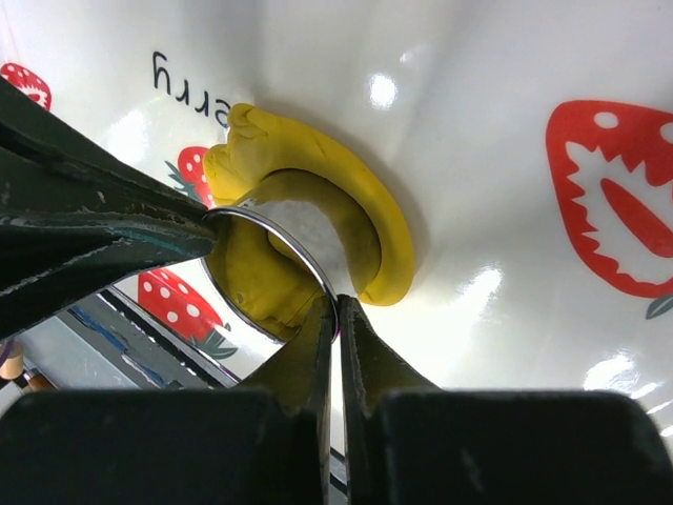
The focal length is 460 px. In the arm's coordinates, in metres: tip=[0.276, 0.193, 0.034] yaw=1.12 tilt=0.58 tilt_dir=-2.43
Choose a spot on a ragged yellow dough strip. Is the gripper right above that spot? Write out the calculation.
Ragged yellow dough strip: pixel (271, 144)
Where the gripper would land: (365, 275)
Error right in the image ~ -0.036 m
Error up in the image ~ 0.042 m
Image right, in the arm's axes = (cos(yaw), sin(yaw)) = (cos(1.12), sin(1.12)) = (0.436, 0.900)
Image up, in the arm's axes = (-sin(yaw), cos(yaw)) = (-0.900, 0.436)
Move = error right * image right + error up * image up = -0.036 * (0.436, 0.900) + 0.042 * (-0.900, 0.436) = (-0.053, -0.014) m
New position = tip + move = (0.276, 0.193) + (-0.053, -0.014) = (0.223, 0.179) m
Length of the move = sqrt((-0.053)**2 + (-0.014)**2) = 0.055 m
Lined up (within 0.02 m)? 0.055 >= 0.02, so no
